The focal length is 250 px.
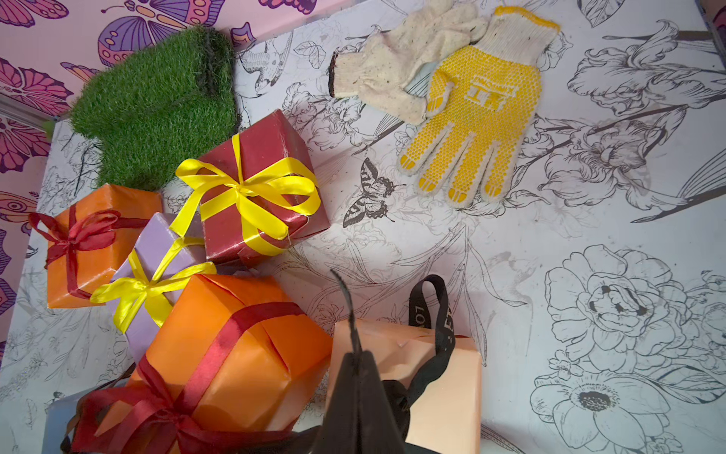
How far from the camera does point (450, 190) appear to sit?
0.294 m

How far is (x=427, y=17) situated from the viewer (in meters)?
0.345

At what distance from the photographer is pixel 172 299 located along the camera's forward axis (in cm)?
29.2

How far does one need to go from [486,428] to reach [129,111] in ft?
2.239

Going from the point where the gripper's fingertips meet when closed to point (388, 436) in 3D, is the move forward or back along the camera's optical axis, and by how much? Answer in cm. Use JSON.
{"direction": "back", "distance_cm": 3.6}

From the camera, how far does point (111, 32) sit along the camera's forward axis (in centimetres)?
45.8

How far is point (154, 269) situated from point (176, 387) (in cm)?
14.2

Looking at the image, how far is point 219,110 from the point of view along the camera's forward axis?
42.8cm

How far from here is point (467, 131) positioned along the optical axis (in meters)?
0.301

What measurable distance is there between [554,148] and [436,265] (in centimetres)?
17.2

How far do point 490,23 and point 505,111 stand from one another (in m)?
0.112

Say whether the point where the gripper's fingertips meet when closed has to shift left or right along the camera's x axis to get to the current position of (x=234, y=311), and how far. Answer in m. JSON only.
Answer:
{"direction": "left", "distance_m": 0.111}

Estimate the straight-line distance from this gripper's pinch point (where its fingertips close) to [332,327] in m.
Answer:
0.226

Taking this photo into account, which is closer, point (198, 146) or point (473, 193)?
point (473, 193)

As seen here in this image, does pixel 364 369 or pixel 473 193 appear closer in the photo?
pixel 364 369

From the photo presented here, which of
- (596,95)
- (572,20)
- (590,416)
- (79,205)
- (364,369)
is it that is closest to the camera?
(364,369)

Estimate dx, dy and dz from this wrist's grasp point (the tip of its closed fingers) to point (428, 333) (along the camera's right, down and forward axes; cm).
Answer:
(6.6, 4.4, 13.8)

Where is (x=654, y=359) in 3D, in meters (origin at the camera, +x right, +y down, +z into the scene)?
(0.257, 0.110, 0.219)

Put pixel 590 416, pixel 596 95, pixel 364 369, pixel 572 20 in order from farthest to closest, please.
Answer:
pixel 572 20, pixel 596 95, pixel 590 416, pixel 364 369

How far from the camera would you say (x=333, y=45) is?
1.294 ft

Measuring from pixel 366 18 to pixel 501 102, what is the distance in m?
0.238

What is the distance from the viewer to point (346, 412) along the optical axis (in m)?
0.067

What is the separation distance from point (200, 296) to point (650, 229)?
1.394ft

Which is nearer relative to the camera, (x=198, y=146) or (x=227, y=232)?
(x=227, y=232)

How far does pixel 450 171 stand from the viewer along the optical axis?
300 millimetres

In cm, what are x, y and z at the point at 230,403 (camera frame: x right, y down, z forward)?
(-10.4, 13.9, 20.9)

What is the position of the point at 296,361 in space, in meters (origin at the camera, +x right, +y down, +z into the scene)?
(-0.053, 0.113, 0.222)
